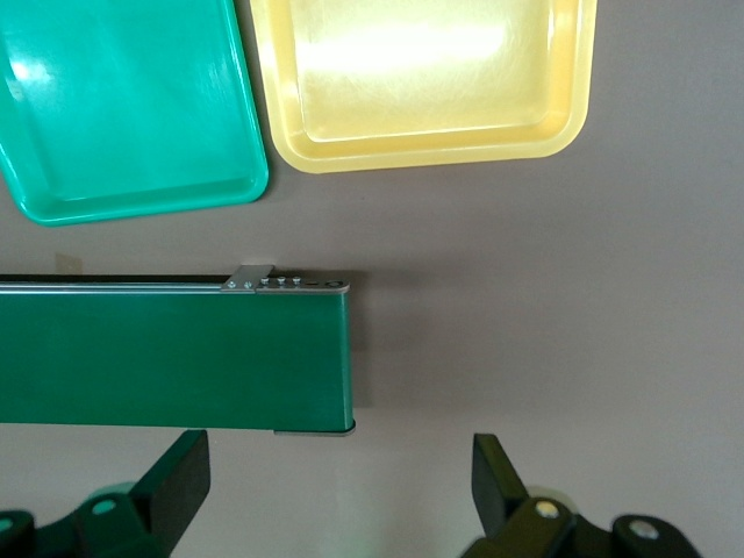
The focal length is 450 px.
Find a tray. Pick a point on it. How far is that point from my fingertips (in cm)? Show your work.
Where the fingertips would meet: pixel (345, 444), depth ≈ 16.4 cm
Tray: pixel (378, 84), depth ≈ 39.3 cm
Forward = object depth - fingertip depth = 39.3 - 16.4 = 22.9 cm
Right of the fingertips ≈ 1.4 cm
Down from the fingertips ≈ -23.2 cm
Total distance = √(forward² + right² + down²) = √(22.9² + 1.4² + (-23.2)²) = 32.6 cm
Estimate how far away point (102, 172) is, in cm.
43.7
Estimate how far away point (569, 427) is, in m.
0.516
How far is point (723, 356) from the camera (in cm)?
47.2
